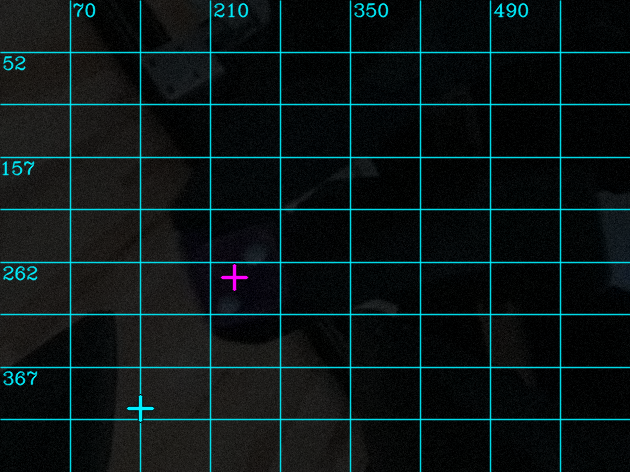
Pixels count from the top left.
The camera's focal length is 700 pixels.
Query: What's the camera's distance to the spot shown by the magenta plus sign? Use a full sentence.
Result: The estimated depth of the spot shown by the magenta plus sign from the camera is 10.1cm.
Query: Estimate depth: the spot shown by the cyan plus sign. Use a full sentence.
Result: The range from the camera to the spot shown by the cyan plus sign is 49.7cm.
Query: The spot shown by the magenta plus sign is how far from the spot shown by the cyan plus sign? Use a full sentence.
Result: The vector from the spot shown by the cyan plus sign to the spot shown by the magenta plus sign has a length of 42.8cm.
